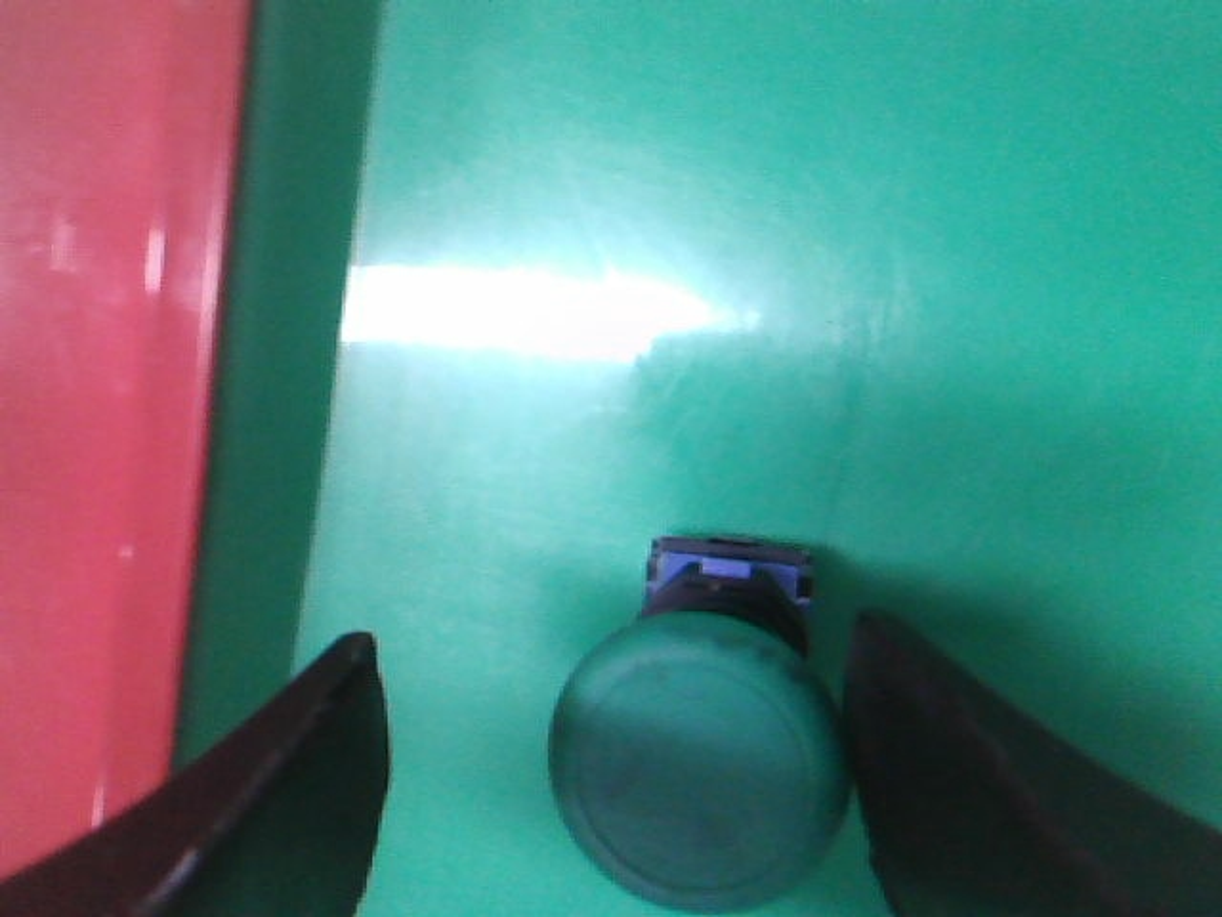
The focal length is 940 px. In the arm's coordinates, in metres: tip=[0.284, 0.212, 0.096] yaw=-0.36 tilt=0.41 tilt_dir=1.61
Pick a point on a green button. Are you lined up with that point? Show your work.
Green button: at (701, 774)
Going straight down, the gripper lands at: (628, 694)
Gap right in the image ≈ 0.010 m
Gap up in the image ≈ -0.007 m
Image right, in the arm's axes = (cos(yaw), sin(yaw)) = (cos(-0.36), sin(-0.36)) = (0.936, -0.352)
Image up, in the arm's axes = (-sin(yaw), cos(yaw)) = (0.352, 0.936)
Move = gap right * image right + gap up * image up = 0.010 * (0.936, -0.352) + (-0.007) * (0.352, 0.936) = (0.007, -0.010) m
Target = tip + move = (0.284, 0.212) + (0.007, -0.010) = (0.291, 0.202) m
Distance to move = sqrt(0.007^2 + (-0.010)^2) = 0.012 m
Lined up (within 0.02 m)? 0.012 < 0.02, so yes
